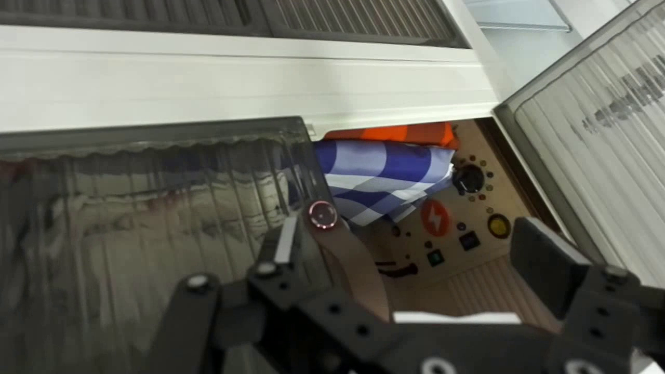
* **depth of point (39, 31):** 19 cm
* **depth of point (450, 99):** 30 cm
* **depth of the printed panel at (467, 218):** 37 cm
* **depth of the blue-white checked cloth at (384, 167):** 31 cm
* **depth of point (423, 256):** 43 cm
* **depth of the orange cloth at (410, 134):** 32 cm
